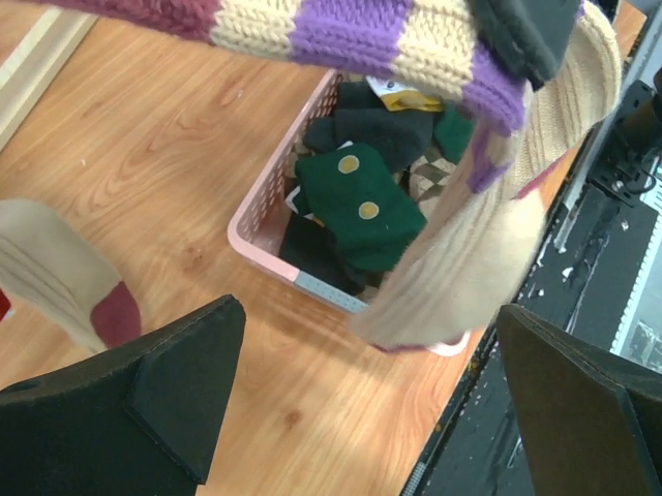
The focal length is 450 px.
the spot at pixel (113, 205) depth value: 42.5 centimetres
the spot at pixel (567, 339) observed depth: 10.2 centimetres
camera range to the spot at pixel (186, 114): 46.6 centimetres
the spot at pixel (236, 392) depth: 39.1 centimetres
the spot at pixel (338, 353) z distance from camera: 41.4 centimetres
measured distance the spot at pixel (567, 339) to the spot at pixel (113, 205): 41.6 centimetres
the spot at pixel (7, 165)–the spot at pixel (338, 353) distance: 34.1 centimetres
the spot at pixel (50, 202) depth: 41.7 centimetres
